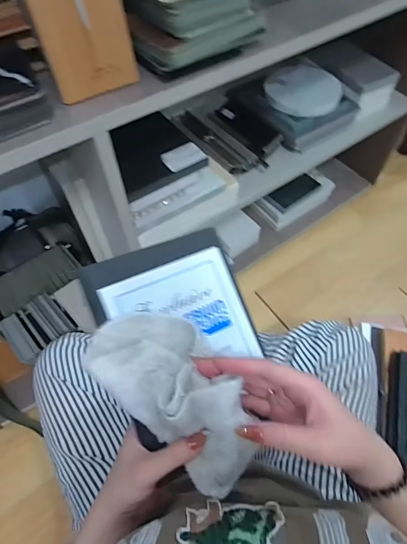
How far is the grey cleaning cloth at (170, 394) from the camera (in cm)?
30.9
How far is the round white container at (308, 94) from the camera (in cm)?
71.9
